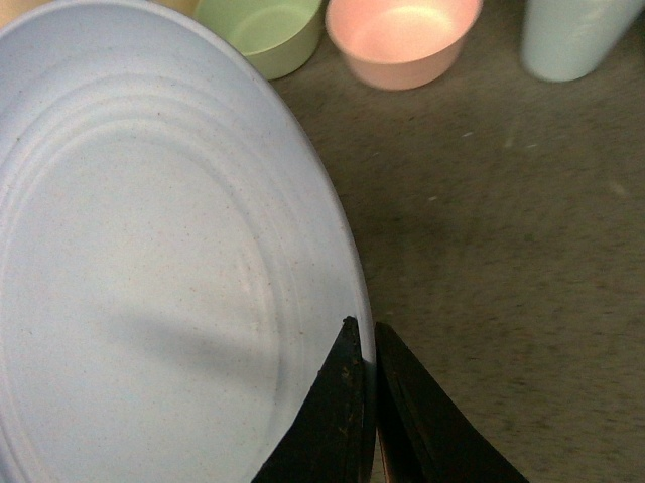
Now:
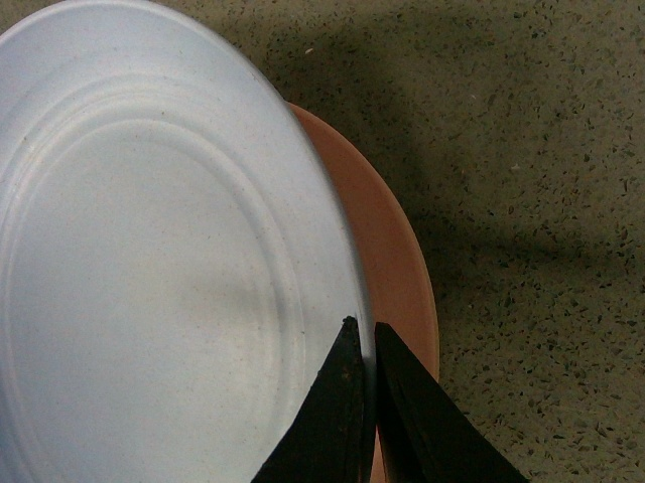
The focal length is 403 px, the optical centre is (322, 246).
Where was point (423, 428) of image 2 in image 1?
on the gripper
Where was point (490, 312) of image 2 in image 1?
hidden
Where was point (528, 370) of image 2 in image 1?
hidden
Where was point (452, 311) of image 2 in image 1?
hidden
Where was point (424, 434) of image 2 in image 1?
on the gripper
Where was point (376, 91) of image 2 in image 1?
hidden
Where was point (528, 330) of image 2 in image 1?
hidden
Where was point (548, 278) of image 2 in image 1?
hidden
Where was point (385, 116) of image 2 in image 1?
hidden
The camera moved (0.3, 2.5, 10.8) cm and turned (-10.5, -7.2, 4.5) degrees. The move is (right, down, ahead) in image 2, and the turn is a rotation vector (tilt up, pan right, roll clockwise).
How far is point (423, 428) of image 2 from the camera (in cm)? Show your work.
Same point in image 1: it moves with the camera, so can't triangulate
Depth ≈ 6.6 cm
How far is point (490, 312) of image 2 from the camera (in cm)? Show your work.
Same point in image 1: hidden, so can't triangulate
Depth ≈ 15.6 cm
